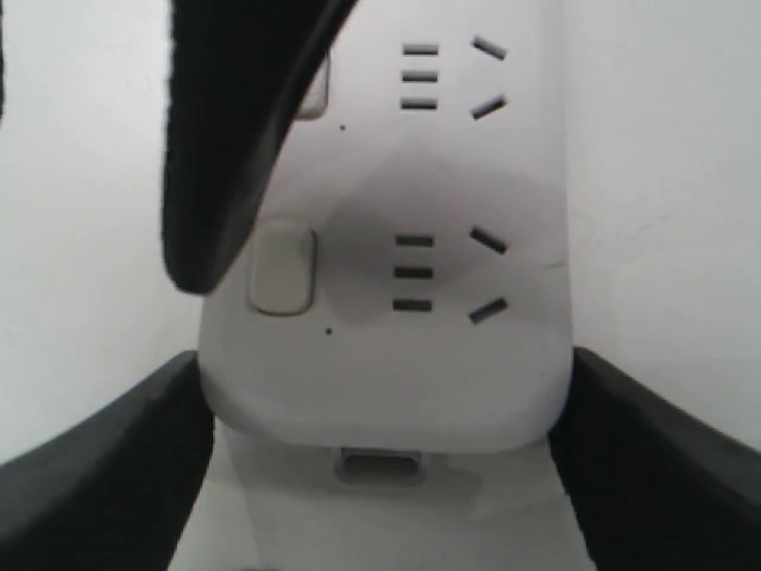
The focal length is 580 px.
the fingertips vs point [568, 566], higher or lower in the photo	higher
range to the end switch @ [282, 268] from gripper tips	3.9 cm
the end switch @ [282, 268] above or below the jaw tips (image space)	above
